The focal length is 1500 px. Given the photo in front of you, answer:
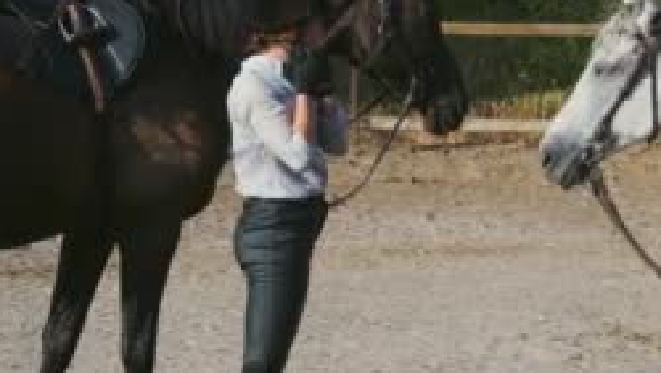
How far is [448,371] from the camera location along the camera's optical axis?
7661 millimetres

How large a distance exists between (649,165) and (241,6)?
10086 mm

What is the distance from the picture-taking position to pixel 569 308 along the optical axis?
922cm

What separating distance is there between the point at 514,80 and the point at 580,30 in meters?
1.83

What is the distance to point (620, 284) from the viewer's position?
32.9ft

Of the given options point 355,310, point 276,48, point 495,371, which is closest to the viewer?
point 276,48

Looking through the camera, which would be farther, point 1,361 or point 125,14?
point 1,361

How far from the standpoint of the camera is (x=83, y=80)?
5575 mm

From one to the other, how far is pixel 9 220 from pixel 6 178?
17cm

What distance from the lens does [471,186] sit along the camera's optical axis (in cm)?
1461

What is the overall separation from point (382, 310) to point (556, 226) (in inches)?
147

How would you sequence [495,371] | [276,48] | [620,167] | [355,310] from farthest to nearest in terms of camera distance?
[620,167] → [355,310] → [495,371] → [276,48]

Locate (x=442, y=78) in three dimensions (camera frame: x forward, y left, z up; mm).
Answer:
(5859, -439, 424)

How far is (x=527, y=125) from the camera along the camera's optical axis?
52.3 feet

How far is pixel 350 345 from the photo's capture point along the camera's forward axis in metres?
8.31

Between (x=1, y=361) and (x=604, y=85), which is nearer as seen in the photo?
(x=604, y=85)

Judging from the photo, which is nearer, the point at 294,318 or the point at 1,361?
the point at 294,318

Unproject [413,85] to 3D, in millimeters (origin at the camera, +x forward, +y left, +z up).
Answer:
(5797, -321, 388)

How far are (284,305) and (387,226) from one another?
24.3 feet

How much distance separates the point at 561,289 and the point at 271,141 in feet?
16.9

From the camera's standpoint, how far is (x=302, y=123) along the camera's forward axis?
502 cm

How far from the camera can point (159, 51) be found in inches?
225

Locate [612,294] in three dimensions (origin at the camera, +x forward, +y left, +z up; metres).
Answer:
(9.66, -1.83, -0.71)
